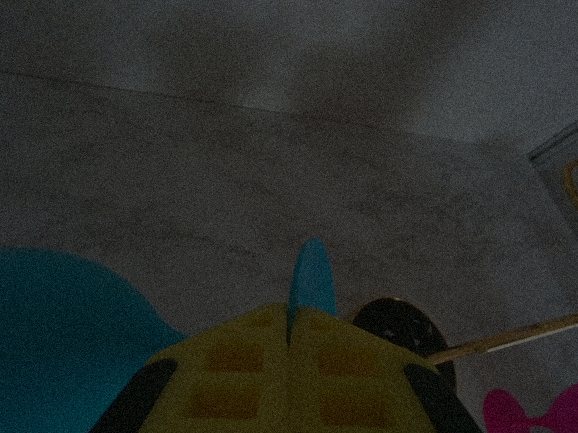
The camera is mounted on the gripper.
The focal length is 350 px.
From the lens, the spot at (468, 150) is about 72.6 cm away.
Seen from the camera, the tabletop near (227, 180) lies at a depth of 45.6 cm.
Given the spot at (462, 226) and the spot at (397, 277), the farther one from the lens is the spot at (462, 226).
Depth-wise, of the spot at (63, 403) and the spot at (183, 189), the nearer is the spot at (63, 403).
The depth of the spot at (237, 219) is 43.4 cm.
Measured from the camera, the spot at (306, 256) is 10.6 cm away.
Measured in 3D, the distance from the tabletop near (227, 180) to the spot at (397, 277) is 26.7 cm.
